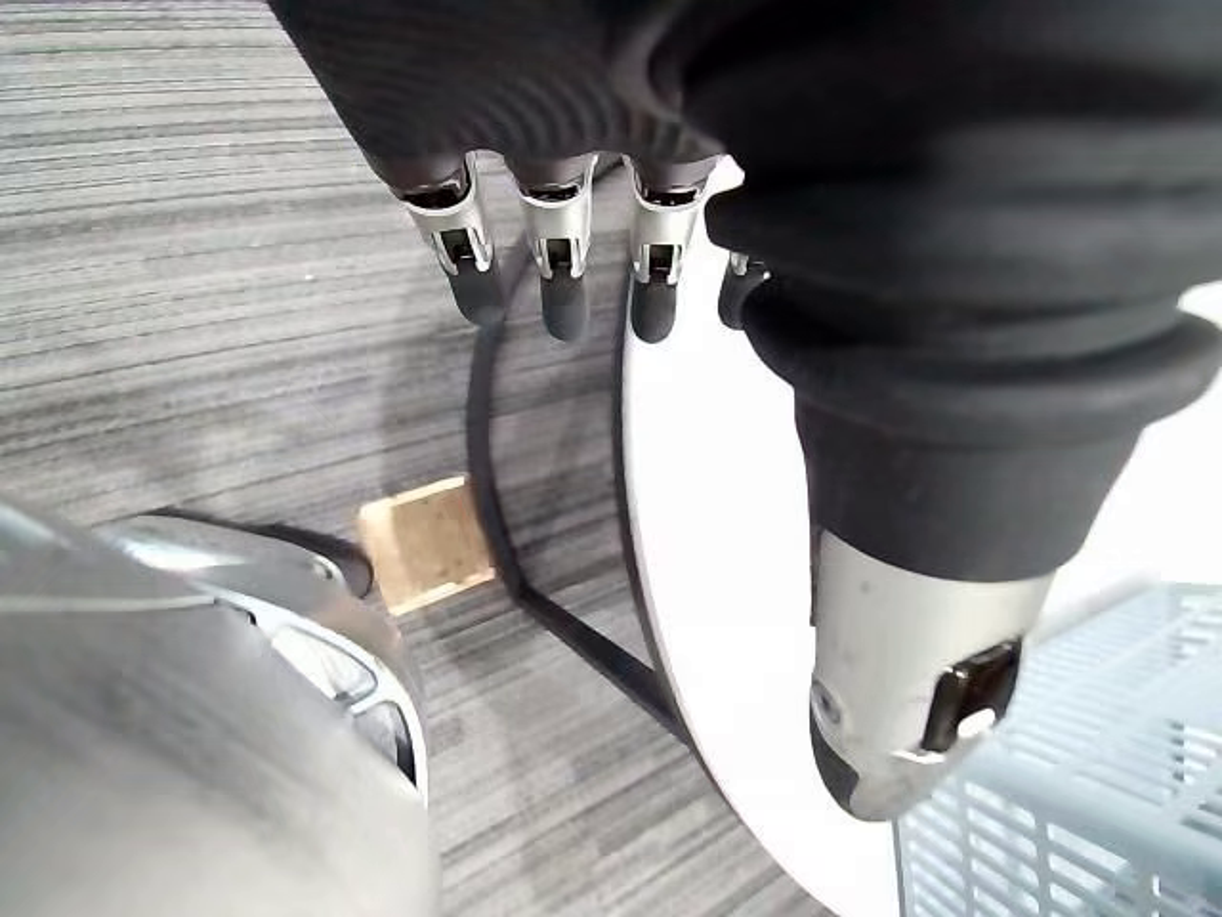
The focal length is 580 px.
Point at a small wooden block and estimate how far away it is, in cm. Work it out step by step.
Position in the image: (430, 539)
Edge pixels: (410, 491), (445, 596)
Span in the image = sqrt((445 - 410)^2 + (596 - 491)^2) = 111 px
Actual span ≈ 11.2 cm
Distance = focal length * actual span / span in the image = 580 * 11.2 / 111 = 58.5 cm
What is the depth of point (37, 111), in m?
0.445
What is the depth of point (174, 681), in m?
0.152
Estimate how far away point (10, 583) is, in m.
0.143
